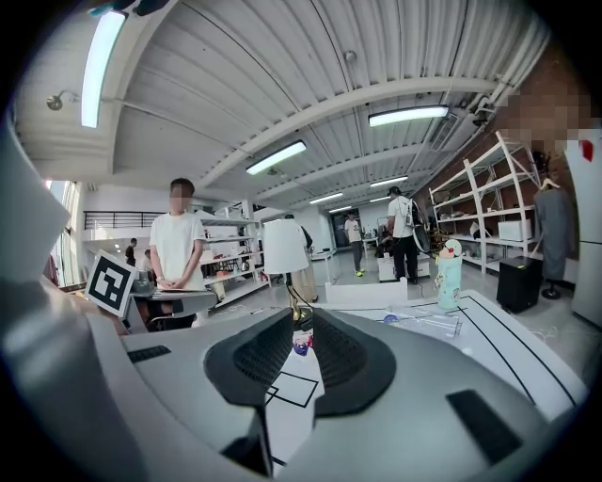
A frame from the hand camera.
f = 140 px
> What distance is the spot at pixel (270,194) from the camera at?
4.24 meters
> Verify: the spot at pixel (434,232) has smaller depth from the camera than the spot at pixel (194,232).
no
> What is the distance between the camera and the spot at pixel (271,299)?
2.79 meters
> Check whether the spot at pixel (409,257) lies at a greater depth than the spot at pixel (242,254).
no
